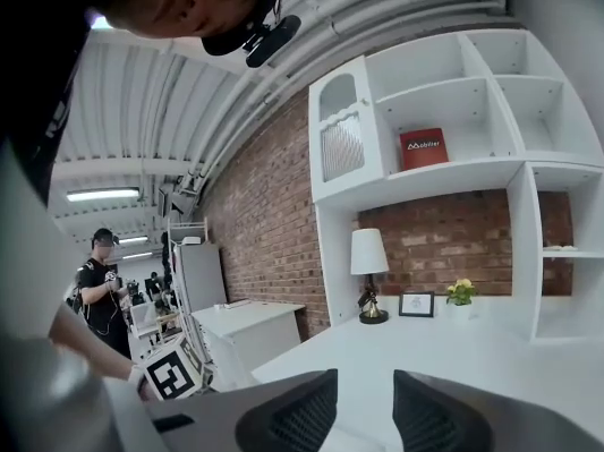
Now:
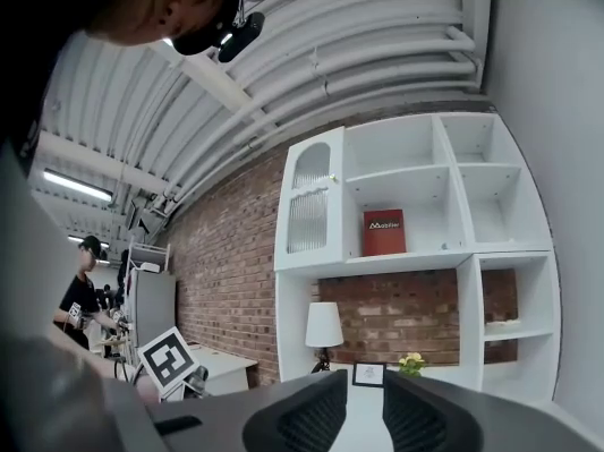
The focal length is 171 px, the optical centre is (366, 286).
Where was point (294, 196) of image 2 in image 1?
[323, 127]
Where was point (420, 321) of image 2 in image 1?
[469, 248]
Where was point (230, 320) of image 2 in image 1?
[275, 270]
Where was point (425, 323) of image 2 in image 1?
[474, 250]
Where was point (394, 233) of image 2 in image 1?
[436, 152]
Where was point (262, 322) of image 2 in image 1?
[306, 266]
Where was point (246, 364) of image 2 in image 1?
[294, 308]
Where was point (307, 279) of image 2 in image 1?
[347, 212]
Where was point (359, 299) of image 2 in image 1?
[402, 229]
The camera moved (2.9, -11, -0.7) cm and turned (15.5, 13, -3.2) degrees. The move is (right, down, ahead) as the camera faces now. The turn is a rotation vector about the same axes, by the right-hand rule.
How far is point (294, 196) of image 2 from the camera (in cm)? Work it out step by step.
In image 1: (323, 127)
Lens distortion: too large to triangulate
Estimated depth ≈ 63.0 cm
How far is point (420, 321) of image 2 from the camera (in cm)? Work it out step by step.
In image 1: (469, 248)
Lens distortion: too large to triangulate
Estimated depth ≈ 77.0 cm
